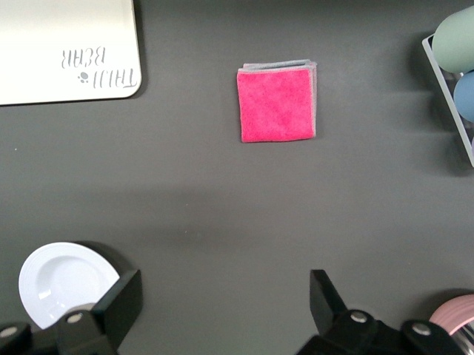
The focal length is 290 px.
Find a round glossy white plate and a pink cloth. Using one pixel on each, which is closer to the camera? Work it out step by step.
Round glossy white plate: pixel (64, 276), depth ≈ 57.6 cm
Pink cloth: pixel (277, 92), depth ≈ 45.3 cm
Depths: 45.3 < 57.6
Answer: pink cloth
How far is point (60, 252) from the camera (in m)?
0.54
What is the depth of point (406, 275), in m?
0.51
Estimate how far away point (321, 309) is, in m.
0.13
